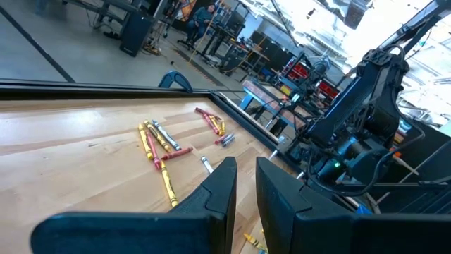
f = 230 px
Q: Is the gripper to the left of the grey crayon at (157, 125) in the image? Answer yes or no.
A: no
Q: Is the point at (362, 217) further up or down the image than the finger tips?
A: down
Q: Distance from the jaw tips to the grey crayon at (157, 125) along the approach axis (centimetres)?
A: 33.6 centimetres
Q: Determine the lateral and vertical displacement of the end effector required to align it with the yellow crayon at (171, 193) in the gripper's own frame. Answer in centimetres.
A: 9.2 centimetres left; 14.7 centimetres down
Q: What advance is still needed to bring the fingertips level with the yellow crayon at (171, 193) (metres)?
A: 0.184 metres
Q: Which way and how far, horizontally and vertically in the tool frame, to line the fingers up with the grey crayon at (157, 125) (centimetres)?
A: 15.1 centimetres left; 9.6 centimetres down
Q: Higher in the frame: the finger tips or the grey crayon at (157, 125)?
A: the grey crayon at (157, 125)
